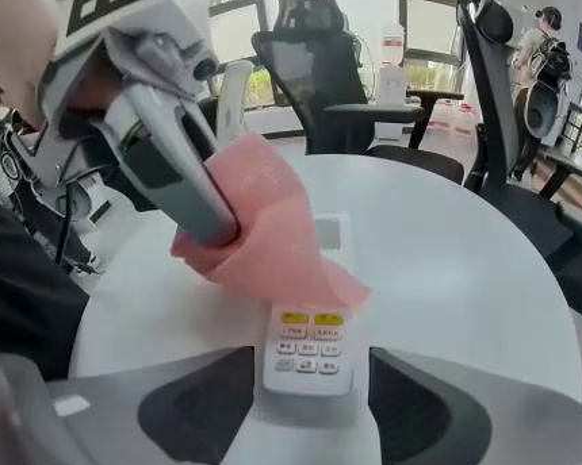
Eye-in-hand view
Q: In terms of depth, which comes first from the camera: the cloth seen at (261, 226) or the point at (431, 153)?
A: Closer: the cloth seen at (261, 226)
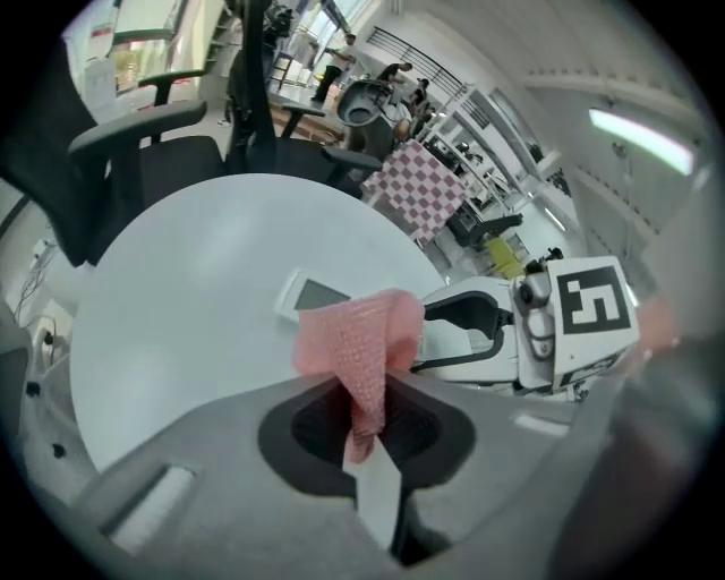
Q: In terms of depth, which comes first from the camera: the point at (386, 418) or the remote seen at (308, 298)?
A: Closer: the point at (386, 418)
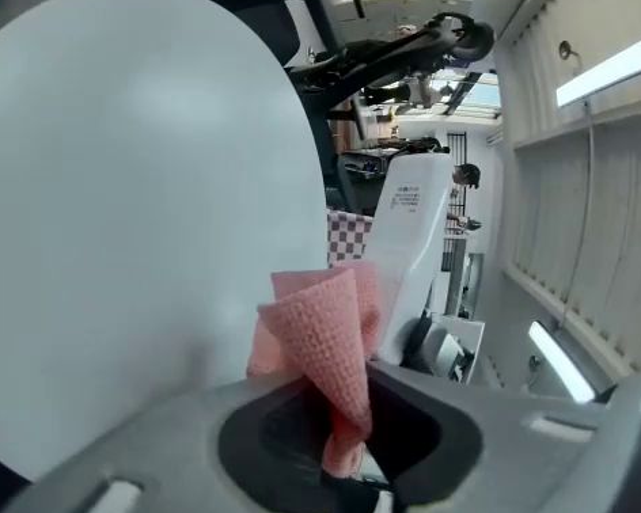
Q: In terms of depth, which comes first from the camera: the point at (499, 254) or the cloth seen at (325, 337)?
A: Closer: the cloth seen at (325, 337)
